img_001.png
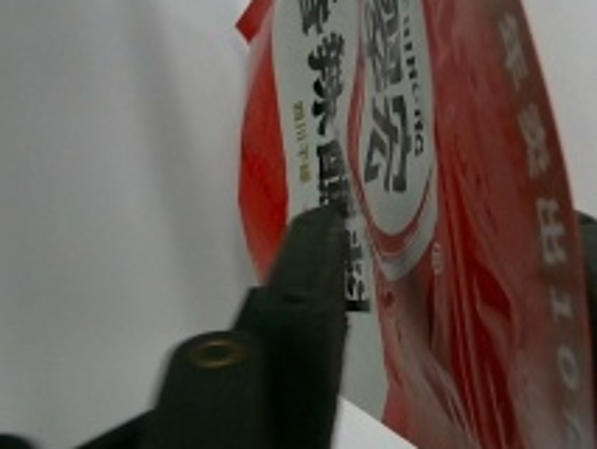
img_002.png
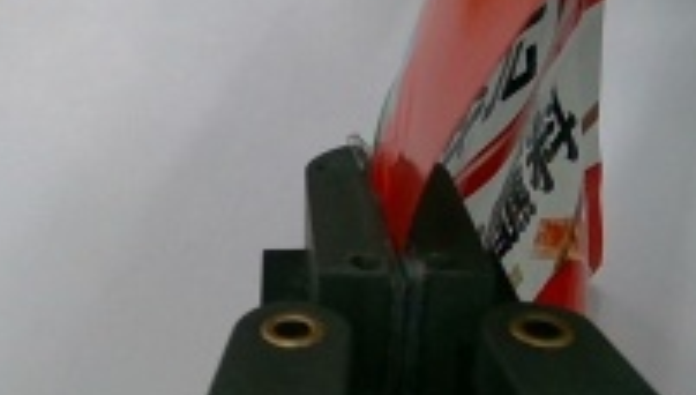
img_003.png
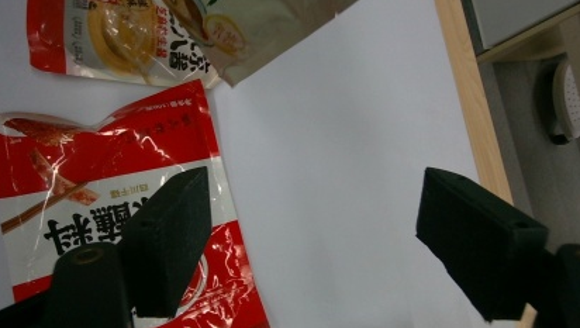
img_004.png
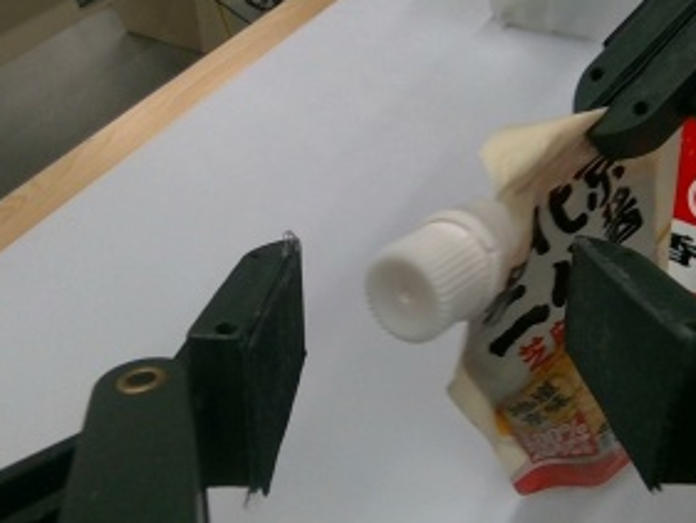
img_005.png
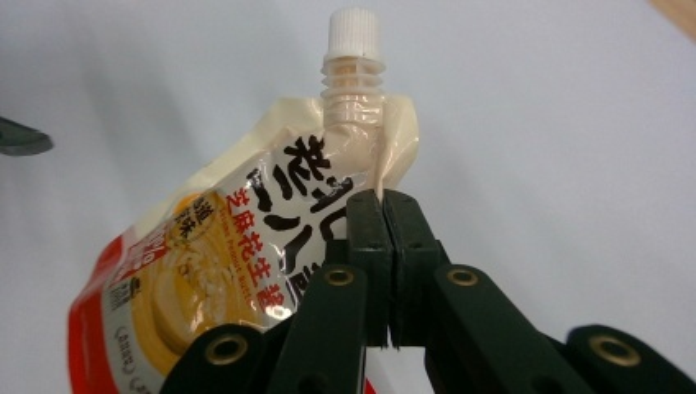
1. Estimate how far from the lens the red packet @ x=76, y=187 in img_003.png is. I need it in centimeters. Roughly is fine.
21 centimetres
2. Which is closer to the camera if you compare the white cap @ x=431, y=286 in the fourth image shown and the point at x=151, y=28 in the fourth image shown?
The white cap @ x=431, y=286 in the fourth image shown
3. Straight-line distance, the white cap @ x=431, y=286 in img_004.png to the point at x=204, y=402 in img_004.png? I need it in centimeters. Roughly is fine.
5 centimetres
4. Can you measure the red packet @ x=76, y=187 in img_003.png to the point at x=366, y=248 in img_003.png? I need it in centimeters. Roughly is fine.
26 centimetres
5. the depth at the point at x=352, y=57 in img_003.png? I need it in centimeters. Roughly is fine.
35 centimetres
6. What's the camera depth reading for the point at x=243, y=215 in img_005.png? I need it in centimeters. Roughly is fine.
11 centimetres
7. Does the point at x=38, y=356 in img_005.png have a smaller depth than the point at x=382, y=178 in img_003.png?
Yep
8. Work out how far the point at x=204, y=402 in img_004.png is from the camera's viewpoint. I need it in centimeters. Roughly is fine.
8 centimetres
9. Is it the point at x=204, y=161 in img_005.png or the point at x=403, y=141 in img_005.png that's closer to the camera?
The point at x=403, y=141 in img_005.png
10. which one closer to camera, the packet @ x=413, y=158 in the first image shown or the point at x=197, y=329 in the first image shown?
The packet @ x=413, y=158 in the first image shown
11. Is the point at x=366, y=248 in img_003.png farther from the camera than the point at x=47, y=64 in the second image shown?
Nope
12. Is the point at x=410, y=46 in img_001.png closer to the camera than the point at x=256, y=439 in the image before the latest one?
Nope
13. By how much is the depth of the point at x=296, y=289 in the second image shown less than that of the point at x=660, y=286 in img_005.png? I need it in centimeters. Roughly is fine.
9 centimetres
